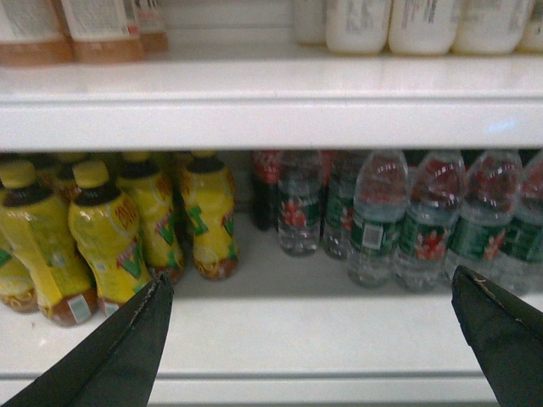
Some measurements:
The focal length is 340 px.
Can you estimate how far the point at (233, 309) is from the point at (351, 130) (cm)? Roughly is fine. 31
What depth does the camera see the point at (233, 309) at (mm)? 449
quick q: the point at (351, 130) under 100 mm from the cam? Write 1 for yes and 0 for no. 0
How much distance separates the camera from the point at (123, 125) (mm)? 223
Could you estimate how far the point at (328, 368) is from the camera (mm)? 376
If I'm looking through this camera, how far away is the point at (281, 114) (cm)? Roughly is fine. 22
